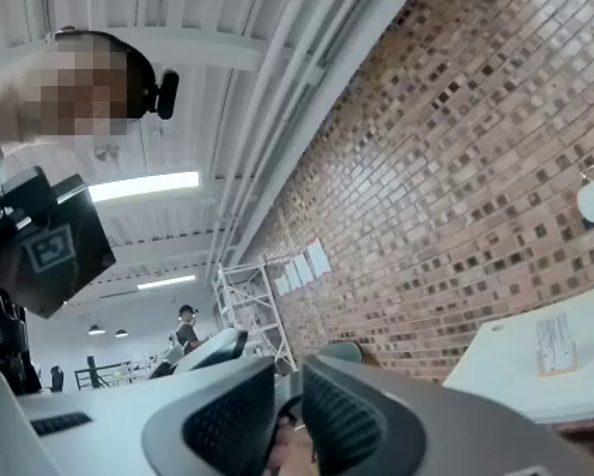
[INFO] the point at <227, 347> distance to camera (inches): 4.9
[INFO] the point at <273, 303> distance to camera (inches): 109.7
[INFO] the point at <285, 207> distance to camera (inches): 89.4
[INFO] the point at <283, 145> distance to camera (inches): 83.5
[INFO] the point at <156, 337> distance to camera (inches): 139.3
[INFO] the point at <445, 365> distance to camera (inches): 37.0
